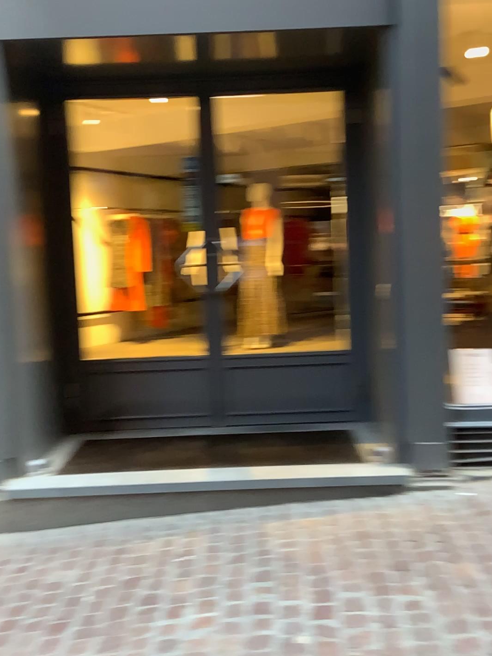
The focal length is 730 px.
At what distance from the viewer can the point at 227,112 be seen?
4.58 meters

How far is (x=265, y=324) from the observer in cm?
474

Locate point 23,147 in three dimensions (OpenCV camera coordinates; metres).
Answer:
(-1.18, -0.96, 3.88)

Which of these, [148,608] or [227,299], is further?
[227,299]

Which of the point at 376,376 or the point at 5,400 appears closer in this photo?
the point at 5,400

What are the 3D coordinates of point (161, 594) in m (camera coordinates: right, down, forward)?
(-0.33, 1.03, 2.91)

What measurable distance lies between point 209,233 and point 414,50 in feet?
5.61

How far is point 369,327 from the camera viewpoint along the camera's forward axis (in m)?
4.70

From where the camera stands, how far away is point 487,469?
3765mm

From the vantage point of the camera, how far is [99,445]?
14.7 feet

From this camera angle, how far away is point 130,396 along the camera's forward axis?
475cm

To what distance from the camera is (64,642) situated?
2623 millimetres

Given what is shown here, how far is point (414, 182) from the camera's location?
142 inches

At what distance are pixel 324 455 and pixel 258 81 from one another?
225 centimetres

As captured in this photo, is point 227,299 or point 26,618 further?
point 227,299

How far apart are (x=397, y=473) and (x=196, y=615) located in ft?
4.73

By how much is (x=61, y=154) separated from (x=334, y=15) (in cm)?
196

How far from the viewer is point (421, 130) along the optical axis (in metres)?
3.57

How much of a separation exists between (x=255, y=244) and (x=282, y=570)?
7.29 ft

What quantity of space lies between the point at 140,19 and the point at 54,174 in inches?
52.5

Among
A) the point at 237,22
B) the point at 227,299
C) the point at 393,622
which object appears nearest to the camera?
the point at 393,622

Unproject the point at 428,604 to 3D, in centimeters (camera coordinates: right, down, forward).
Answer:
(64, 96, 260)

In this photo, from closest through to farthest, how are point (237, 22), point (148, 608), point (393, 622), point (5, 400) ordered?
point (393, 622), point (148, 608), point (237, 22), point (5, 400)
